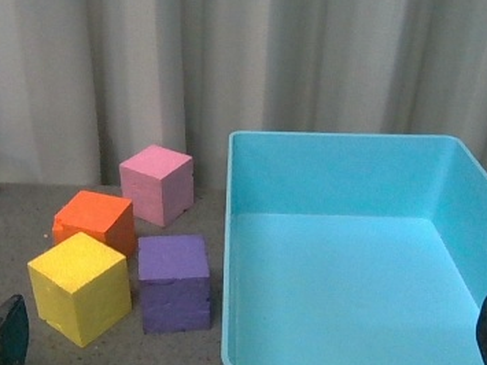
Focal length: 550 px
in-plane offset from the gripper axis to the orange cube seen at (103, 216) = Left: 9.9cm, then down: 21.5cm.
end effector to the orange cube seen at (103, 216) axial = 36.3cm.
